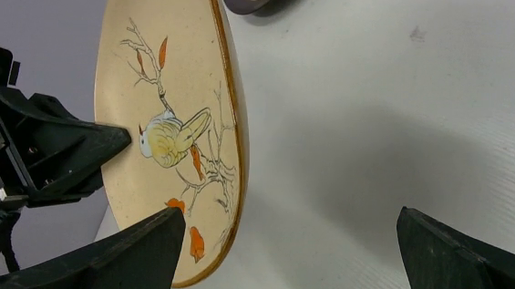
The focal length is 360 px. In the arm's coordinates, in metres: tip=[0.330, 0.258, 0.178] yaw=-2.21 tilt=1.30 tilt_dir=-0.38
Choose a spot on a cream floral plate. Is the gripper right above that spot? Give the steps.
Cream floral plate: pixel (169, 83)
Where the gripper would land: (449, 248)
Gap right in the image ≈ -0.075 m
Gap up in the image ≈ 0.086 m
Image right, in the arm's axes = (cos(yaw), sin(yaw)) = (cos(-2.21), sin(-2.21)) = (-0.597, -0.803)
Image up, in the arm's axes = (-sin(yaw), cos(yaw)) = (0.803, -0.597)
Move = gap right * image right + gap up * image up = -0.075 * (-0.597, -0.803) + 0.086 * (0.803, -0.597) = (0.114, 0.009) m
Target = tip + move = (0.330, 0.258) + (0.114, 0.009) = (0.444, 0.267) m
Distance to move = sqrt(0.114^2 + 0.009^2) = 0.114 m
Lined up (within 0.02 m)? 0.114 >= 0.02, so no
